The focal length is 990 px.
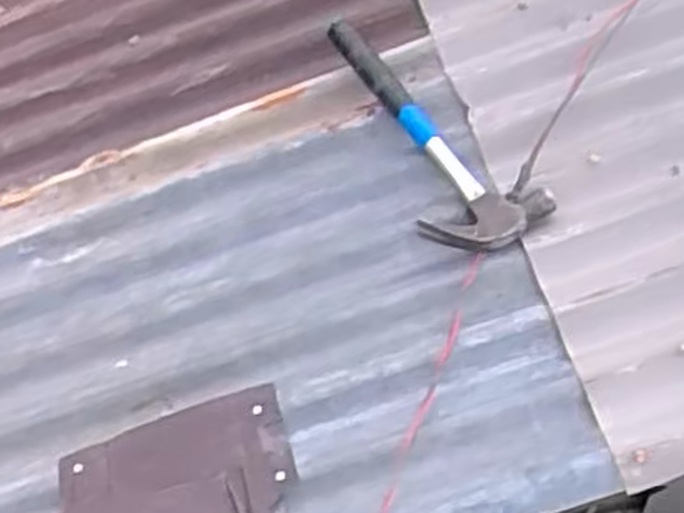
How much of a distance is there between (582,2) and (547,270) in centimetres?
34.6

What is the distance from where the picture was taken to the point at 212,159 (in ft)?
3.807

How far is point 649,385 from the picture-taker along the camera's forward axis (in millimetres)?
895

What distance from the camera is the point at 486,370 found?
0.948 meters

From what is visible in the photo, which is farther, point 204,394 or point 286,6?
point 286,6

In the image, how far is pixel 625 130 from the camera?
103.4cm

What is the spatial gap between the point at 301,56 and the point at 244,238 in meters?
0.250

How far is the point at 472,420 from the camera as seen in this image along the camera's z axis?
92.1cm

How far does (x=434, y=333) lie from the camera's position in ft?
3.210

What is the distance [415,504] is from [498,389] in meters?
0.133

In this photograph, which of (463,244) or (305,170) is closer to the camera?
(463,244)

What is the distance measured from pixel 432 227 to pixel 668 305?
0.796ft

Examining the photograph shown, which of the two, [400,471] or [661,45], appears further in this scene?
[661,45]

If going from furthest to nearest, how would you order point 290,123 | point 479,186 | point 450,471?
1. point 290,123
2. point 479,186
3. point 450,471

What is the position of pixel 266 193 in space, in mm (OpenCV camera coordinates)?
(-85, -70, 1111)

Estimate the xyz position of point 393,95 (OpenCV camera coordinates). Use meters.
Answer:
(0.057, -0.179, 1.101)

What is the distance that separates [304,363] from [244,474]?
0.416 ft

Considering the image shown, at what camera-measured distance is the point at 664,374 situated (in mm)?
895

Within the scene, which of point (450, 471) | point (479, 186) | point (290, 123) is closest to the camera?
point (450, 471)

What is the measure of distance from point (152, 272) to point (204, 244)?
6.5cm

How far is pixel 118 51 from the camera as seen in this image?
1.317 metres

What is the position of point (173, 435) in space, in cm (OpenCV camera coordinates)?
(-16.8, 17.8, 99.3)

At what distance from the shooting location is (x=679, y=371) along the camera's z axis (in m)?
0.892
